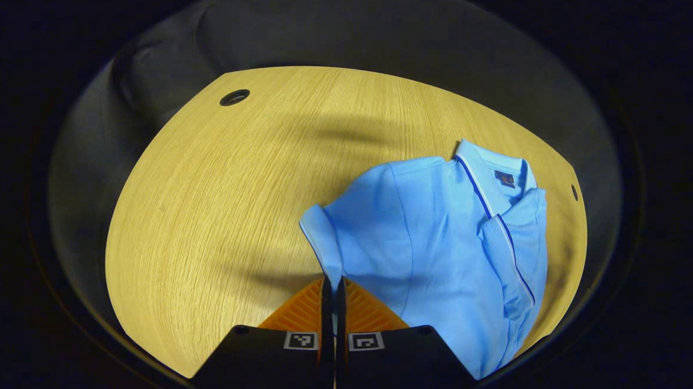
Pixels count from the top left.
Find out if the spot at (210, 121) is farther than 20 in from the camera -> No
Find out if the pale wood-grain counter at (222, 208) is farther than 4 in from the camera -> Yes
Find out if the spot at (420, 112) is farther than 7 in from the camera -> Yes
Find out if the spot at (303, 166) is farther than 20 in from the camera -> No
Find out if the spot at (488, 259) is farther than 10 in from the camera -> No
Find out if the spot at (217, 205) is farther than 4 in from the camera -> Yes
